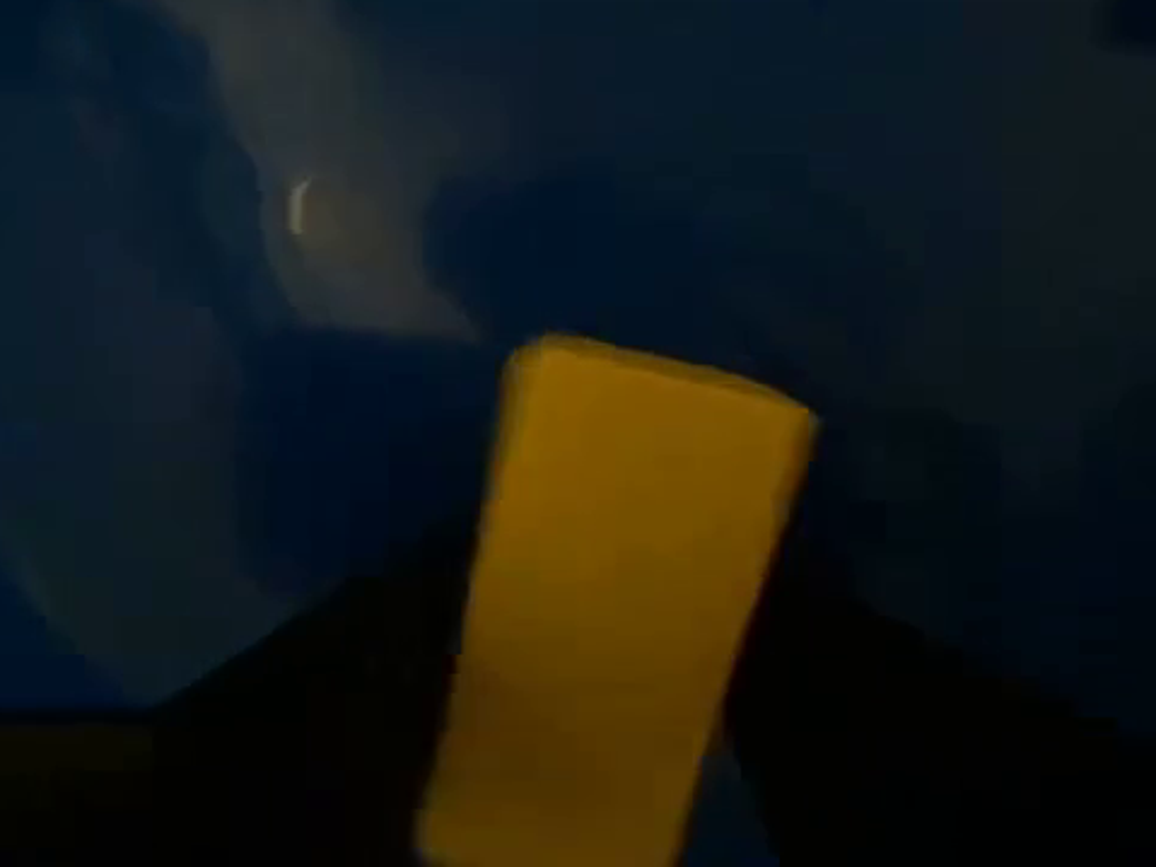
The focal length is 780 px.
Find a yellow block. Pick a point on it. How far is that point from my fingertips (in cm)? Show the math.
Where the fingertips would meet: pixel (584, 568), depth ≈ 10.9 cm
Yellow block: pixel (652, 447), depth ≈ 8.4 cm
Ahead = object depth - fingertip depth = 8.4 - 10.9 = -2.5 cm
Right of the fingertips ≈ 0.5 cm
Down from the fingertips ≈ -1.7 cm
Straight-line distance = √(ahead² + right² + down²) = √((-2.5)² + 0.5² + (-1.7)²) = 3.1 cm
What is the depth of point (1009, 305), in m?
0.098
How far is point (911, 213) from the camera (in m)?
0.096
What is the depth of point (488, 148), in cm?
9.8
